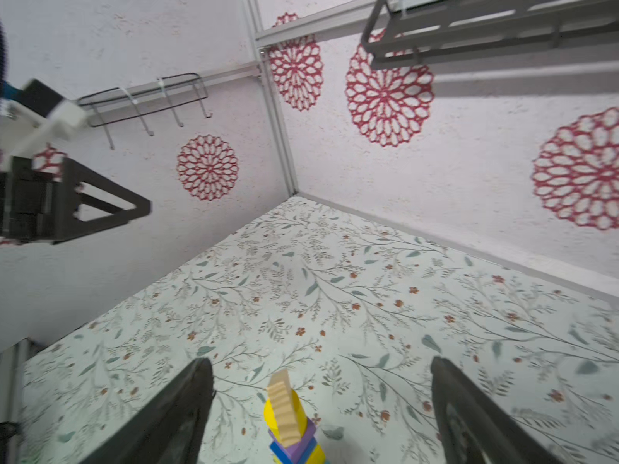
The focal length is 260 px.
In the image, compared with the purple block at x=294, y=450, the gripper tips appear higher.
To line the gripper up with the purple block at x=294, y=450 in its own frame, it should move 2.0 centimetres left and 15.9 centimetres down.
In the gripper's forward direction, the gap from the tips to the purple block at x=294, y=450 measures 5.0 centimetres.
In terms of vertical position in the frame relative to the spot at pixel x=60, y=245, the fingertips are further down.
